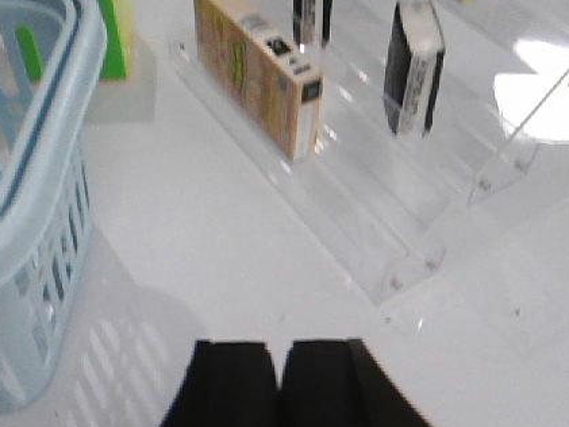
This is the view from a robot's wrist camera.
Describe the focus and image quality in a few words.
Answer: Slightly blurry, low resolution
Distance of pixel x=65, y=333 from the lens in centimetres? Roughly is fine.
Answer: Around 43 cm
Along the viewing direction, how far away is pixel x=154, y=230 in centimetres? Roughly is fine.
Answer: Around 49 cm
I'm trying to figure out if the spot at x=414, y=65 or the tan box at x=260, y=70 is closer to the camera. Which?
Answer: The spot at x=414, y=65
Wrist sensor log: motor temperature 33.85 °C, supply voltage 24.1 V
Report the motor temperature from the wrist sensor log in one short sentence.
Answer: The motor temperature is 33.85 °C.
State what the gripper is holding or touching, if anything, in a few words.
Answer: Nothing visible
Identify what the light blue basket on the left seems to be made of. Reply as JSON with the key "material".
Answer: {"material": "plastic"}
